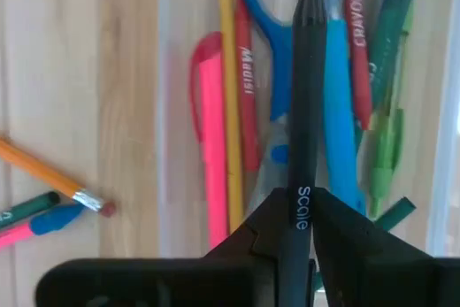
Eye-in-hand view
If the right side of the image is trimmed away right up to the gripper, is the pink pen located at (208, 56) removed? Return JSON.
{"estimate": "no"}
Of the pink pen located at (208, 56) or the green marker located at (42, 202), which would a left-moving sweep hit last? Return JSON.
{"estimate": "the green marker"}
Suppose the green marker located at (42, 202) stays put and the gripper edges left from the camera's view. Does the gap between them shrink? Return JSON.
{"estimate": "yes"}
